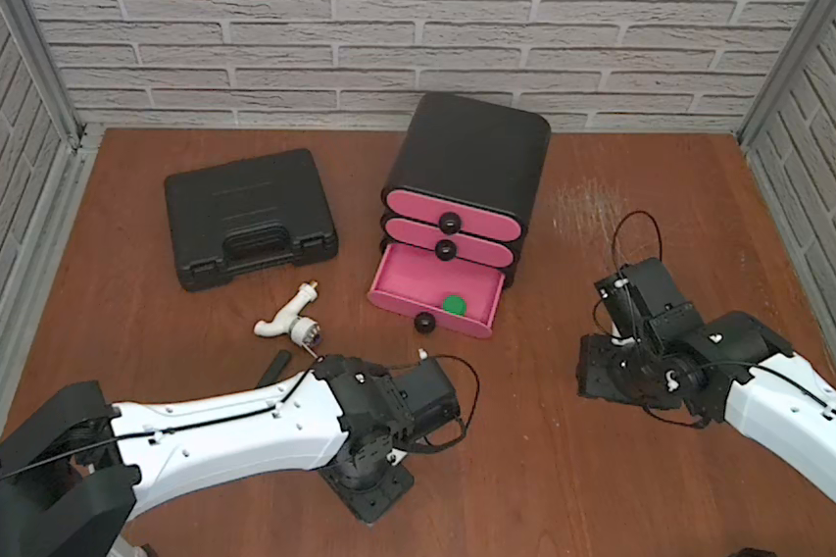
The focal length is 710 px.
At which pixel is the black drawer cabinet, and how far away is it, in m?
(485, 155), 0.993 m
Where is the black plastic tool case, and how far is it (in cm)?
(259, 213), 104.9 cm
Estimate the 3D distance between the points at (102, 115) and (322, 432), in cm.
89.0
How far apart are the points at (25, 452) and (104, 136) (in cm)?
85.4
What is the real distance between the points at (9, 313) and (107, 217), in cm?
19.7
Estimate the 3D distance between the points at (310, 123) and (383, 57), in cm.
19.5
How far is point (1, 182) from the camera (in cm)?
104.8
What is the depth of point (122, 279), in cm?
104.5
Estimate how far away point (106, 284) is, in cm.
103.0
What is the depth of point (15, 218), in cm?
109.6
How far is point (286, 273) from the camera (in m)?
1.046
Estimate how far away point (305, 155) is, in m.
1.124
